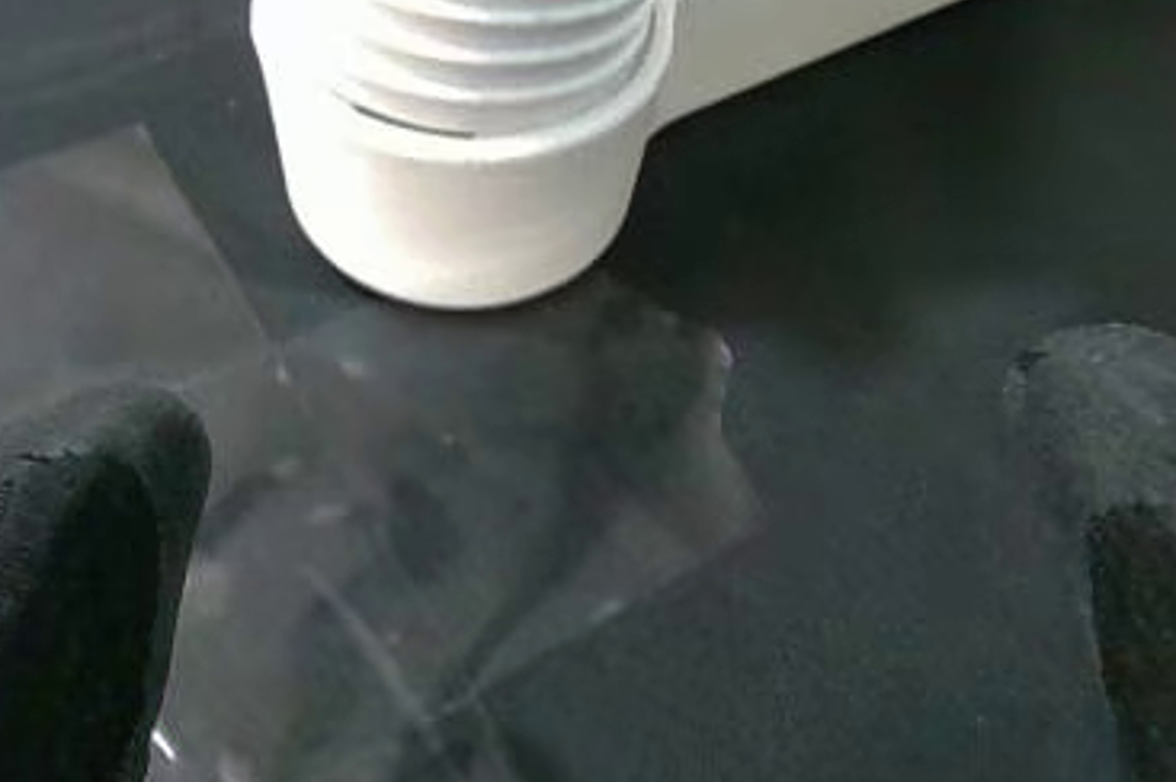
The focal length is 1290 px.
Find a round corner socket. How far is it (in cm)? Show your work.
Position in the image: (434, 219)
Edge pixels: (275, 134), (640, 163)
Size in the image = sqrt((640 - 275)^2 + (163 - 134)^2) = 366 px
Physical size: about 4.6 cm
Depth = focal length * physical size / size in the image = 1290 * 4.6 / 366 = 16.2 cm
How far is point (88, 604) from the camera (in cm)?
7.7
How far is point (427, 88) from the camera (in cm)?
13.8
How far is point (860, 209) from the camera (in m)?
0.185
